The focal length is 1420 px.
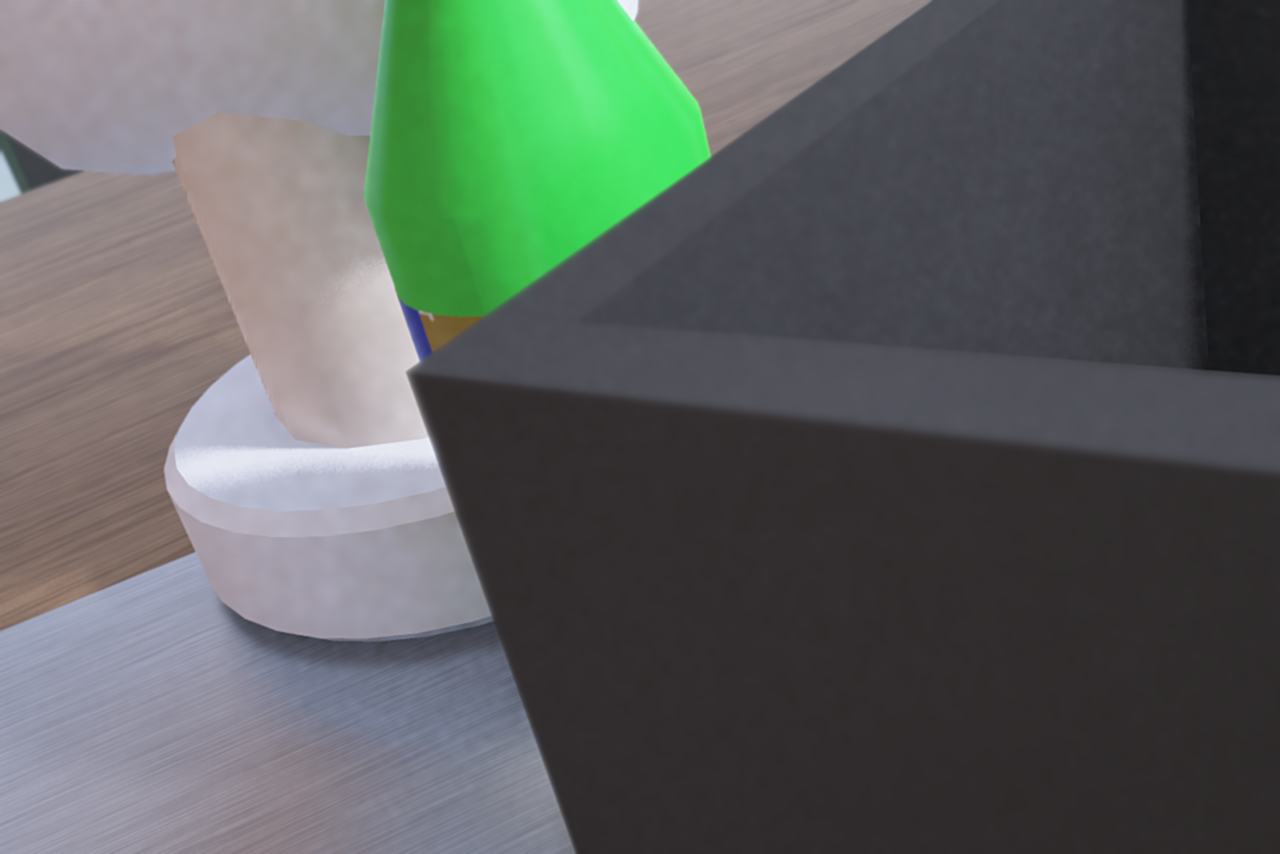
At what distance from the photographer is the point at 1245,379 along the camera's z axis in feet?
0.31

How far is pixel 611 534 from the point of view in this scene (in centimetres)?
12.6

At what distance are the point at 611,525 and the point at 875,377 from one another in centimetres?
2.9

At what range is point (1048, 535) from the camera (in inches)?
3.85

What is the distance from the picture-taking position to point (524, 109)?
199mm

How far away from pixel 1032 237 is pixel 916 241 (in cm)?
3.8

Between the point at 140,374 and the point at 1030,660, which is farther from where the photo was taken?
the point at 140,374

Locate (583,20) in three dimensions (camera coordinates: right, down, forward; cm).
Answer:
(-0.8, -5.8, 20.3)

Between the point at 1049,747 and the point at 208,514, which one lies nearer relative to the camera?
the point at 1049,747

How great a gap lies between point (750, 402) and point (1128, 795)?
0.04m

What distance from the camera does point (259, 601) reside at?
1.045 feet

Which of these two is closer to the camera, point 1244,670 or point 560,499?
point 1244,670

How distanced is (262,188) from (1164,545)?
9.31 inches

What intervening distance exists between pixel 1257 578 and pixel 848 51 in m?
0.60

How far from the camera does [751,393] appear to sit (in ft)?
0.36

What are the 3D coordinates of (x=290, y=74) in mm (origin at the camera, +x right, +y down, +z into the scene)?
(-66, -66, 267)

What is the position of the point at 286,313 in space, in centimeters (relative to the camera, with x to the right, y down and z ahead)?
(-7.7, -2.5, 30.9)

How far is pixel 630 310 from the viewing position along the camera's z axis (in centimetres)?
13.8

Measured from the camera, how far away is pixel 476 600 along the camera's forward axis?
303 mm

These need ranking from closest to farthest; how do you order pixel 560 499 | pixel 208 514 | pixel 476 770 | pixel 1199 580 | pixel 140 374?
pixel 1199 580 < pixel 560 499 < pixel 476 770 < pixel 208 514 < pixel 140 374

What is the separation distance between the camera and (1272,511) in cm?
8.7

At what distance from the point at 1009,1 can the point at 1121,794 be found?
0.13 meters

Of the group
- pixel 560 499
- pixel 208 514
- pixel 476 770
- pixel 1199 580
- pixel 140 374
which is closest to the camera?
pixel 1199 580
